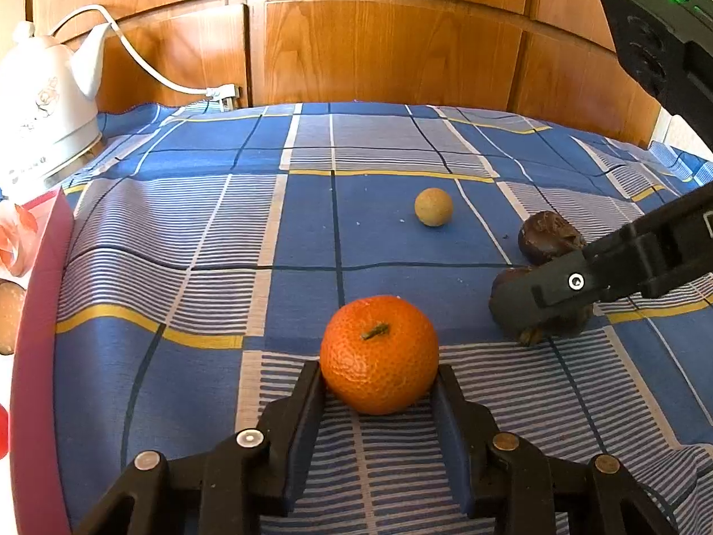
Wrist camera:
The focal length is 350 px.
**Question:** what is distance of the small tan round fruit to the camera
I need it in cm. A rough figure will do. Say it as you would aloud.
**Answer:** twenty centimetres

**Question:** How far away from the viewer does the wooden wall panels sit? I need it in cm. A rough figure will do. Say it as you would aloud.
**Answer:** thirty-four centimetres

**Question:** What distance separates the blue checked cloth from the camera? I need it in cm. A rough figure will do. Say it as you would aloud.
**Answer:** nineteen centimetres

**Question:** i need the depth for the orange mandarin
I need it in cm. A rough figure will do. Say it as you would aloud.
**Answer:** ten centimetres

